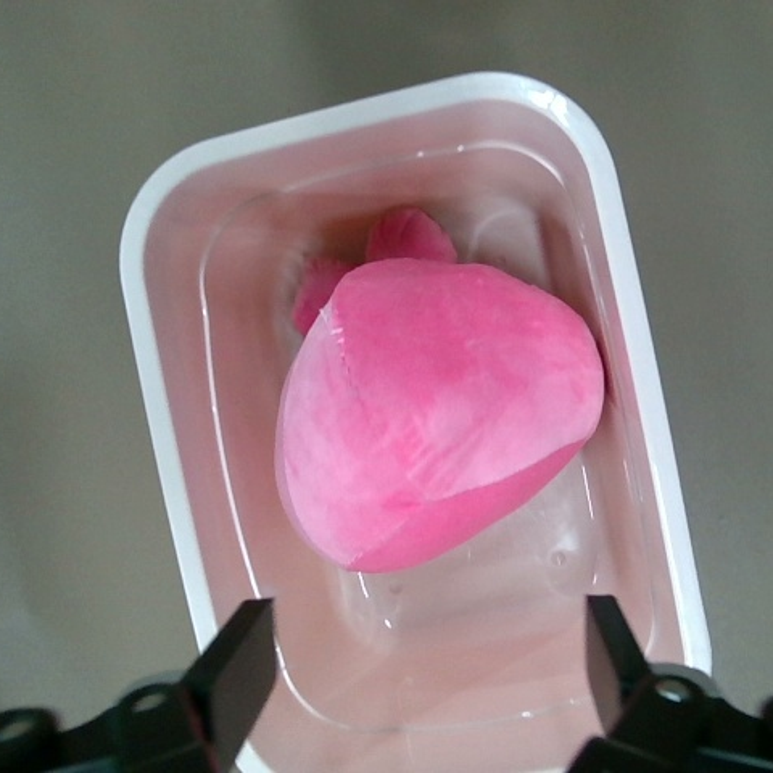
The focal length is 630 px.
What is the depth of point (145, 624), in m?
0.45
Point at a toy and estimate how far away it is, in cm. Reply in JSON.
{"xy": [435, 419], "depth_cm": 26.2}
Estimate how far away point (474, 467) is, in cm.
26.9
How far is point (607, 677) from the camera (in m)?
0.12
